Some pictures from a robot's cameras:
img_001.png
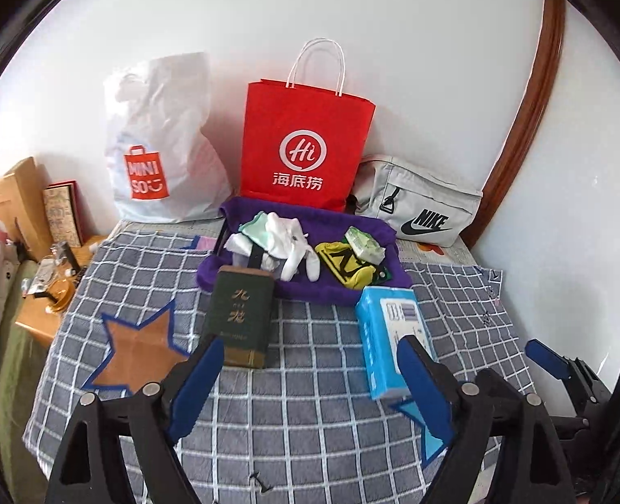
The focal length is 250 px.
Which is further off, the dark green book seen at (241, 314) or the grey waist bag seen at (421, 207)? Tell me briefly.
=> It's the grey waist bag.
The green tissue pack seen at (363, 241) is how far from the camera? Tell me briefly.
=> The depth is 442 mm.
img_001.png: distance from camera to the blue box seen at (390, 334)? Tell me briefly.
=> 307 mm from the camera.
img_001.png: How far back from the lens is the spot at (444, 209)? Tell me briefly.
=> It's about 534 mm away.
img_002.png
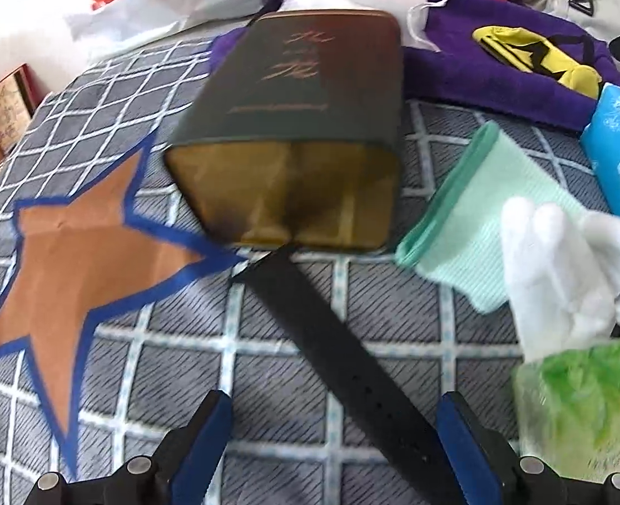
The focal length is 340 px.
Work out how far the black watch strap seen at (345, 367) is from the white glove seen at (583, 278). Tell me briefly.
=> Straight line: 95 mm.
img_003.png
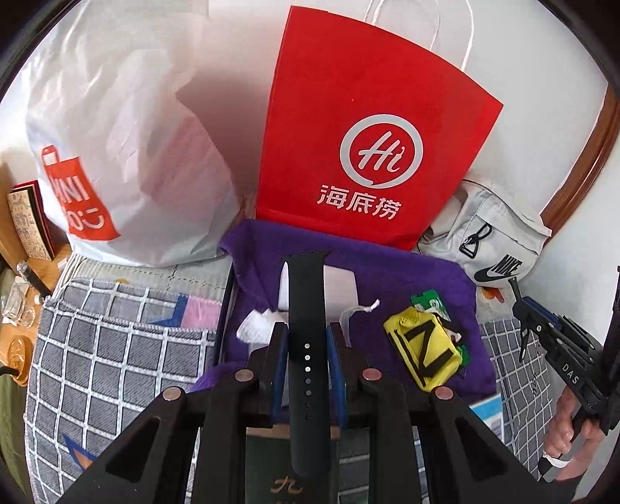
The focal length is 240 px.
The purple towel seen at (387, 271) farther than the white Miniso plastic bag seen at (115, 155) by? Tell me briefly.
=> Looks like 212 mm.
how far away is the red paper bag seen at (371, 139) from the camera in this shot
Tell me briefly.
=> Estimated at 193 mm.
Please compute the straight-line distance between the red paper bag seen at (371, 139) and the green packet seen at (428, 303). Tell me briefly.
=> Approximately 235 mm.
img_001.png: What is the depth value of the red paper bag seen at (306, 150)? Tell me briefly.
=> Looks like 442 mm.
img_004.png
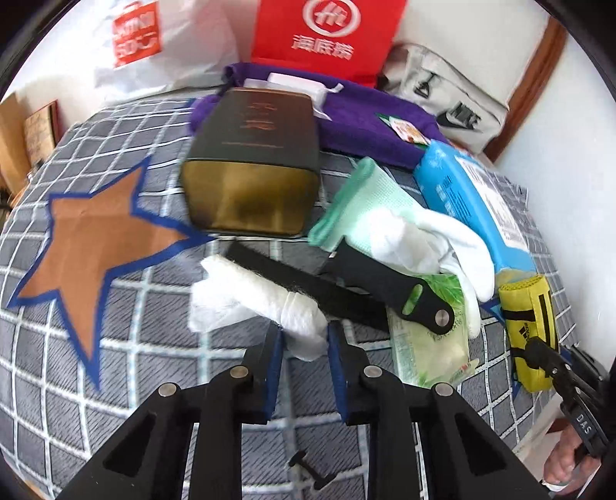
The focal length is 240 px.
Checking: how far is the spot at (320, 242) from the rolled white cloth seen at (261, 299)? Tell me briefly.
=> About 61 mm, straight-line.
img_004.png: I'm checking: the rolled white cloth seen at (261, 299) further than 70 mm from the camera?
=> Yes.
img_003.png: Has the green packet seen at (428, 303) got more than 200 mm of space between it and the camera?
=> Yes.
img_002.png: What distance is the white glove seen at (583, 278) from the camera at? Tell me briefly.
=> Somewhere near 93 mm.
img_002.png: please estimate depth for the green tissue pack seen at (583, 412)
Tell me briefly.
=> Its depth is about 76 mm.
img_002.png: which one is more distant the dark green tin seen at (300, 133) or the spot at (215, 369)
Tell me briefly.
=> Farther: the spot at (215, 369)
